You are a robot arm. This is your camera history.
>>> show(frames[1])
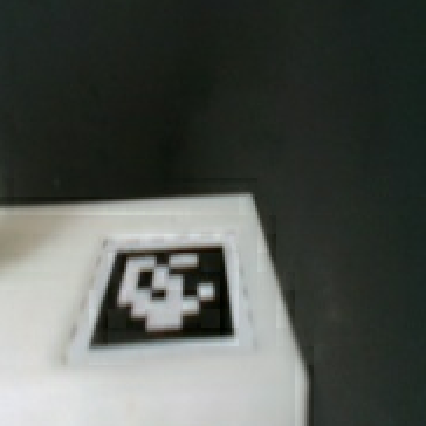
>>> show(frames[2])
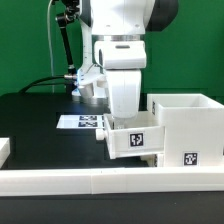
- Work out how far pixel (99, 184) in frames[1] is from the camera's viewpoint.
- The camera is 13 cm from pixel (99, 184) in frames[1].
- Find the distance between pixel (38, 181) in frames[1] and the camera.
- 13 cm.
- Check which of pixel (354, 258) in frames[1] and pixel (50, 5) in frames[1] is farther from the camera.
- It's pixel (354, 258) in frames[1].
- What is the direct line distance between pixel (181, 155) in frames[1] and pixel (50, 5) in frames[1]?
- 5 cm
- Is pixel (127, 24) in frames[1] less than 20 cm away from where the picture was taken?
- Yes.
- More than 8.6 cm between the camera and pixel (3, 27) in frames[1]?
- Yes.
